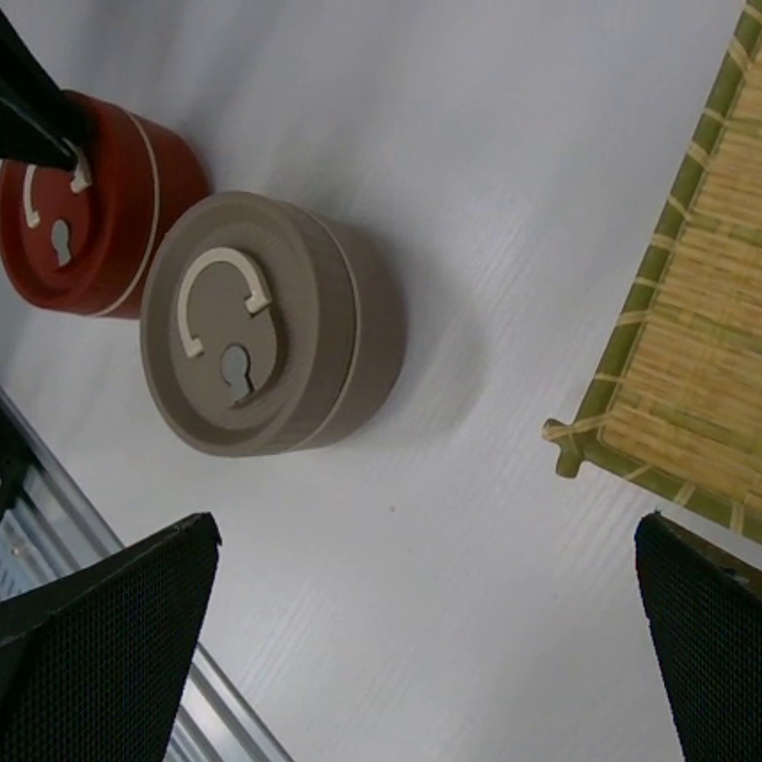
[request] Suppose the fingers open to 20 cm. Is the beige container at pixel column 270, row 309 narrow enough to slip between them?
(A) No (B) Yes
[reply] (B)
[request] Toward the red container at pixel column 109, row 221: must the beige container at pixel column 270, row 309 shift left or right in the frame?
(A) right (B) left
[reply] (B)
